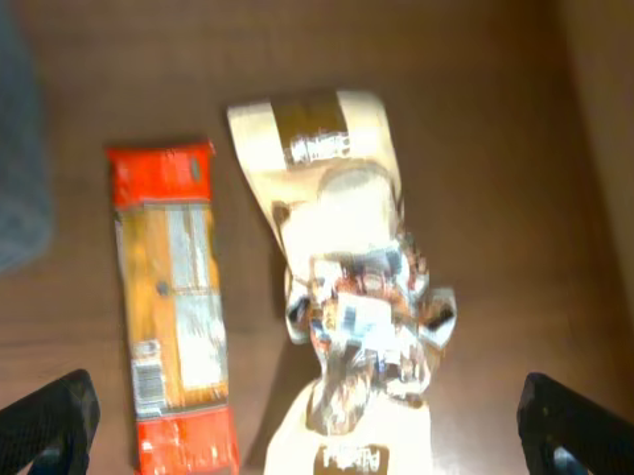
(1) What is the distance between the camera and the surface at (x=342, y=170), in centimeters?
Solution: Looks like 43 cm.
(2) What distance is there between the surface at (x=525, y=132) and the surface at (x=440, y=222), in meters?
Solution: ~0.16 m
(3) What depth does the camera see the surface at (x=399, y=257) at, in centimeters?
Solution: Close to 41 cm.
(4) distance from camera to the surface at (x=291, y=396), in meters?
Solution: The camera is 0.41 m from the surface at (x=291, y=396).
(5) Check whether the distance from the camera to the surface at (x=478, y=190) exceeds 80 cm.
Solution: no
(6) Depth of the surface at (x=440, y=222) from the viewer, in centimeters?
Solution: Its depth is about 47 cm.
